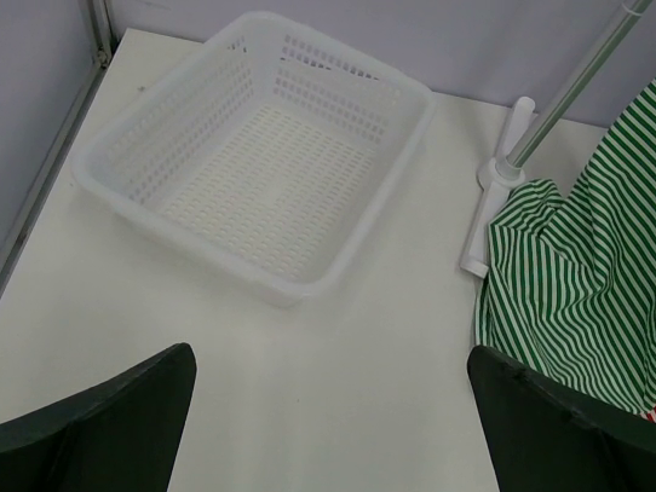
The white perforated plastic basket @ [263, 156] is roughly 10 inches across.
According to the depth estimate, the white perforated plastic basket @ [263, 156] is 23 inches from the camera.
